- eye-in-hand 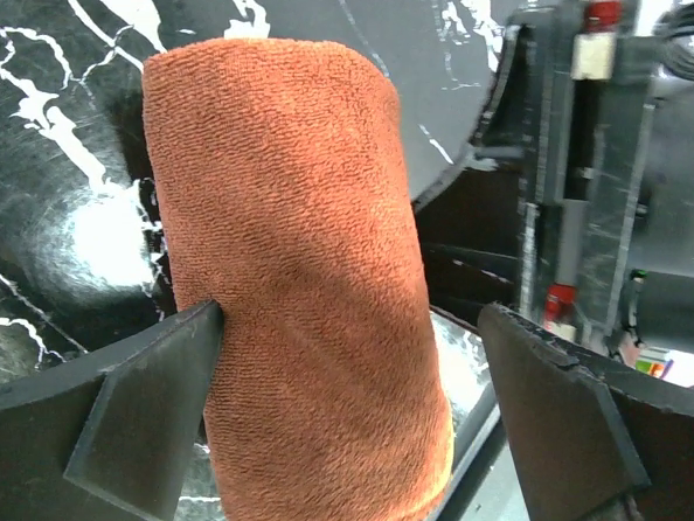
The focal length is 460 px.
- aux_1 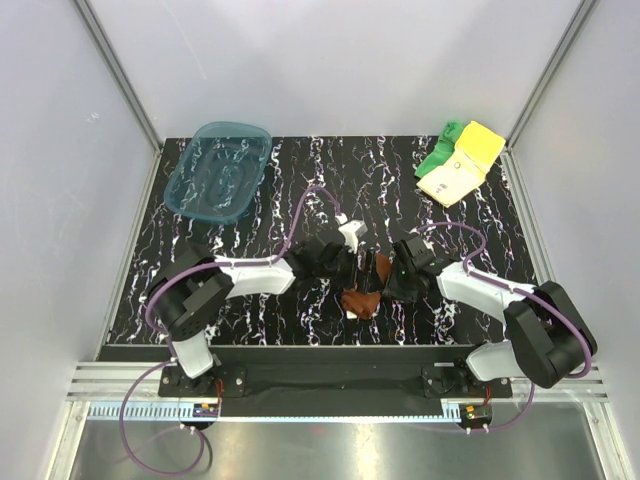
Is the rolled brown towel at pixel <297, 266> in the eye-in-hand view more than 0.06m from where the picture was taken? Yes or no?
yes
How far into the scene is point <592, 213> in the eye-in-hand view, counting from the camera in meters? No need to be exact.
The depth is 0.11m.
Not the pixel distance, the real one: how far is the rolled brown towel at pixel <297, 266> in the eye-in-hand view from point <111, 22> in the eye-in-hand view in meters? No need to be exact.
0.11m or so.
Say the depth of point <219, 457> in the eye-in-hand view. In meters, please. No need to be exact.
0.14m or so.
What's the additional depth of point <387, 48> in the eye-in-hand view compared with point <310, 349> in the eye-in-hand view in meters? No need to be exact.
0.08m behind.
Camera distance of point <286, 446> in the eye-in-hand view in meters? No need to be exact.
Approximately 0.13m.
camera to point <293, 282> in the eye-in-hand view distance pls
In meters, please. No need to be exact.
It's roughly 0.13m from the lens.
